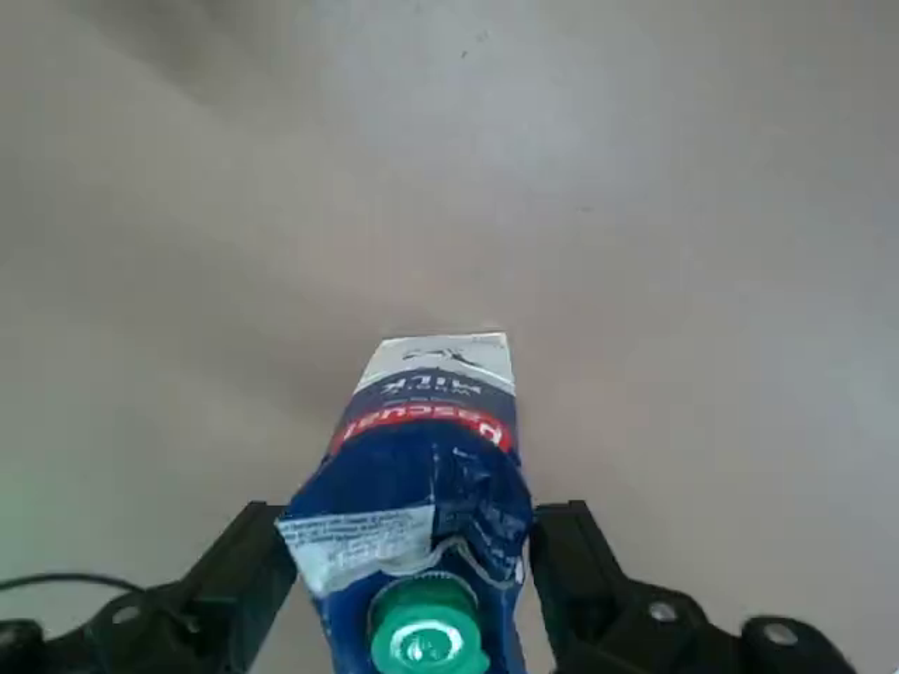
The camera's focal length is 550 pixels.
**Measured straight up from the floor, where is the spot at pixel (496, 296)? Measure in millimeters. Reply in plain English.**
Measured up from the floor, the spot at pixel (496, 296) is at 0 millimetres.

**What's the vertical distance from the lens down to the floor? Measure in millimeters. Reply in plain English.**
The lens's height over the floor is 319 millimetres.

